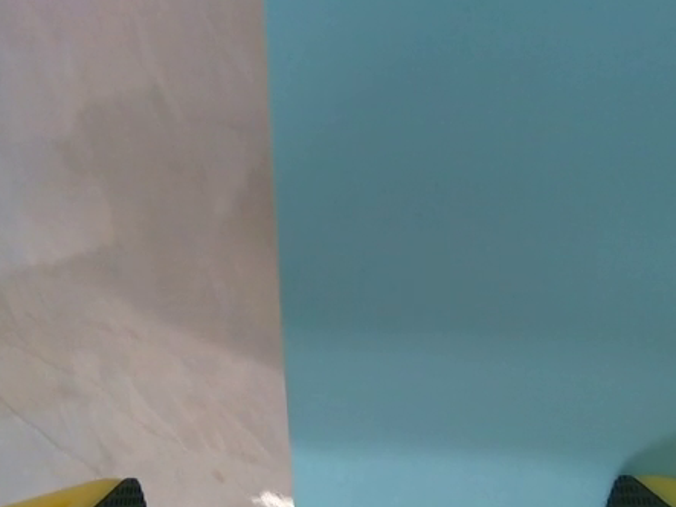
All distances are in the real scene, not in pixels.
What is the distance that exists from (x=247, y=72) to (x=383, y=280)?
3.9 cm

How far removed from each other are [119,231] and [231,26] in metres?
0.047

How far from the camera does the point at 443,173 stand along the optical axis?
0.085 meters

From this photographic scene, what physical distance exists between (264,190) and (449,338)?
0.039 m

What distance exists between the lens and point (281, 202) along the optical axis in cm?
10.0

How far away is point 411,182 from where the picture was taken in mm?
88

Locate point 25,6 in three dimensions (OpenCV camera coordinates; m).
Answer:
(-0.058, -0.045, 0.115)

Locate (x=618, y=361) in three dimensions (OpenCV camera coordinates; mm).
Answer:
(39, 15, 81)

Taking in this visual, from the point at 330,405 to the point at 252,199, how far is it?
39mm

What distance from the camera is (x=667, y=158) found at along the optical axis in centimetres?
7.2

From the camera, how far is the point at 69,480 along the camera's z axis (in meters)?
0.154

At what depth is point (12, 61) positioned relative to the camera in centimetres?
12.1

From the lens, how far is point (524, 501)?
93 mm

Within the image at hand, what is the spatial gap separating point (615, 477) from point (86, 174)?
0.108 m

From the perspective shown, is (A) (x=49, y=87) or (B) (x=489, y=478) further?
(A) (x=49, y=87)

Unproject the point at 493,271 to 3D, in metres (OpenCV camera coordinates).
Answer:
(0.023, 0.003, 0.086)

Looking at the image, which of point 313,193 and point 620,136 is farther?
point 313,193

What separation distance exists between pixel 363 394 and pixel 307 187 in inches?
1.44

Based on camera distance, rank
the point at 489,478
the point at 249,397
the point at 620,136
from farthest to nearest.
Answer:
the point at 249,397, the point at 489,478, the point at 620,136

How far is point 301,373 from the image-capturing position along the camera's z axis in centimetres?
10.8

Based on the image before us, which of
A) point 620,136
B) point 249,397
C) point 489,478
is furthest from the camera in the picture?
point 249,397

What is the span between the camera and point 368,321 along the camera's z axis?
9.9 centimetres
